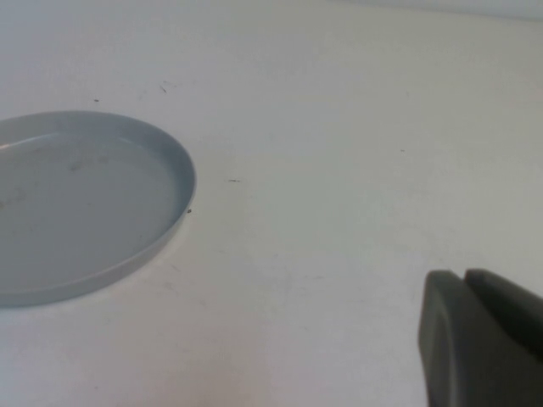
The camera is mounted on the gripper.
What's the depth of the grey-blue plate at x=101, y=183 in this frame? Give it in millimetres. 356 mm.
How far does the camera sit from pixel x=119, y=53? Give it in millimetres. 510 mm.
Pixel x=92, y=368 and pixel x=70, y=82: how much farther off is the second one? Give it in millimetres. 207 mm.
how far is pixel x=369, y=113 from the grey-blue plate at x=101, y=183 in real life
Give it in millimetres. 246 mm.
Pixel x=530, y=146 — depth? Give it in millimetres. 444 mm.
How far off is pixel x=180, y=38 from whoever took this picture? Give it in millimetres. 552 mm.
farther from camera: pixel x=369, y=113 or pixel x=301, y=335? Pixel x=369, y=113.
